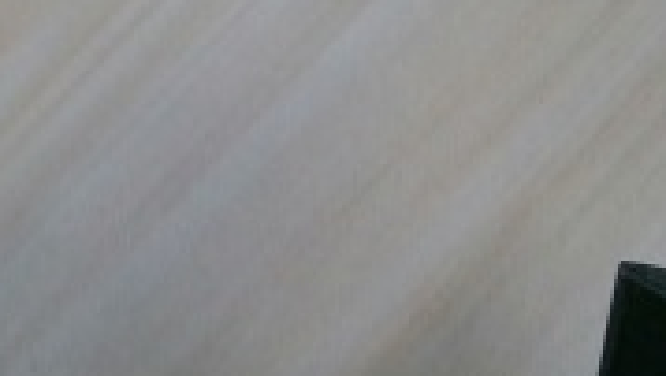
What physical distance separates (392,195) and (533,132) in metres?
0.030

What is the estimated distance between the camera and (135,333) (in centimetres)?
13.5

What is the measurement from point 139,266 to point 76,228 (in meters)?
0.014

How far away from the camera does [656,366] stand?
92mm

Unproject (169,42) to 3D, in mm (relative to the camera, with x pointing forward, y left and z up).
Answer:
(160, 33, 29)

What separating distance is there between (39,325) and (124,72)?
53 millimetres

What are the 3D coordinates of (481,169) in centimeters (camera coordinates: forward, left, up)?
(15.5, -2.7, 0.3)

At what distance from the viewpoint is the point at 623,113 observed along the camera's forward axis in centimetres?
16.3

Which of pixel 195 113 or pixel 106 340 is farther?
pixel 195 113

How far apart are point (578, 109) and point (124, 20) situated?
0.295 ft

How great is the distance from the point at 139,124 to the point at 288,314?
46 mm

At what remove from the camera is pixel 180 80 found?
15.7 centimetres

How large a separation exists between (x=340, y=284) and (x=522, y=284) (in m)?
0.032

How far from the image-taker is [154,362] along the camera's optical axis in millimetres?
133

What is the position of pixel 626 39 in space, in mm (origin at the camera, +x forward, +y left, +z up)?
(171, -56, 29)

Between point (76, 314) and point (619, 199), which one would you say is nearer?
point (76, 314)

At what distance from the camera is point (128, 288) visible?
138mm

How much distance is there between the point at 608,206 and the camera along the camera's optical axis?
0.508 ft

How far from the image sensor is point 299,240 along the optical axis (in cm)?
14.5

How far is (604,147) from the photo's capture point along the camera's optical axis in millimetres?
160

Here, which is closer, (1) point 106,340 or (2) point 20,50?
(1) point 106,340
